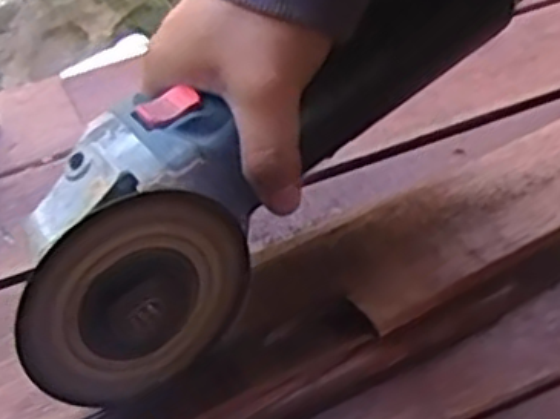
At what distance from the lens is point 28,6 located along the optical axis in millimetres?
2138

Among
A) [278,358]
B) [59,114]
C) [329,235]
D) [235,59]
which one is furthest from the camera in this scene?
[59,114]

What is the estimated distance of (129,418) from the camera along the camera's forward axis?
15.71 inches

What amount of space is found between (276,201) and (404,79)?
0.086 meters

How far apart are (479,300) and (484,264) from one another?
0.018 m

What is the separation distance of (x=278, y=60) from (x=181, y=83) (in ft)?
0.166

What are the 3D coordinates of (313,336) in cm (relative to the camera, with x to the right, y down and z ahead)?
(1.6, 5.9, 42.9)

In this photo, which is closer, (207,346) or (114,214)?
(114,214)

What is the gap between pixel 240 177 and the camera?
1.291ft

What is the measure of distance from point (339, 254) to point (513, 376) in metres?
0.101

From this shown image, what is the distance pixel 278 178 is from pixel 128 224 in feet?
0.236

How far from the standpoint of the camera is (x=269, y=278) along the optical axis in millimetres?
430

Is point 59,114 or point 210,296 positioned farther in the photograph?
point 59,114

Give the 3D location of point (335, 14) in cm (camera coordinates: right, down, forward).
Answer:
(2.3, -8.0, 38.8)

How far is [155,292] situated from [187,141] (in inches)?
2.58

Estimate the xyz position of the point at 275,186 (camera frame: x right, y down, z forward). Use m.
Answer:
(-0.002, -0.010, 0.394)

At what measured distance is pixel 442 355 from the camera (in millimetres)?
448

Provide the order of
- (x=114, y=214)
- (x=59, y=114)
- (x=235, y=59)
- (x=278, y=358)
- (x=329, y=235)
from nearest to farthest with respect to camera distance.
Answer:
(x=114, y=214), (x=235, y=59), (x=278, y=358), (x=329, y=235), (x=59, y=114)

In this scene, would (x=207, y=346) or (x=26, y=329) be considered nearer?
(x=26, y=329)

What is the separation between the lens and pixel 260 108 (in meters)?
0.380

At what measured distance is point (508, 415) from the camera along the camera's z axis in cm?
41.9

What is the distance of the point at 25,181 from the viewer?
0.559 metres

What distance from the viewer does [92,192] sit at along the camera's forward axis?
1.259 ft
